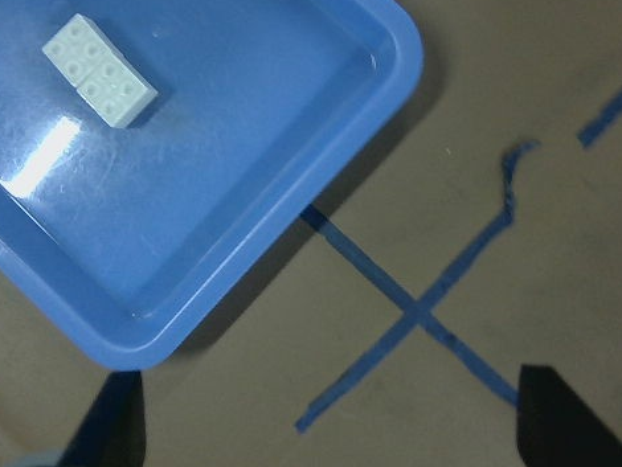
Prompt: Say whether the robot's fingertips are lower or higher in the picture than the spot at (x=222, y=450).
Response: higher

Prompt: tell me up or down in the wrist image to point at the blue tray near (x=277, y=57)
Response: up

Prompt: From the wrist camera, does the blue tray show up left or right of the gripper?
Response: left

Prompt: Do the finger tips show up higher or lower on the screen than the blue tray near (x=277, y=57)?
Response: lower

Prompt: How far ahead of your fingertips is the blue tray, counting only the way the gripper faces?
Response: 22.1 centimetres

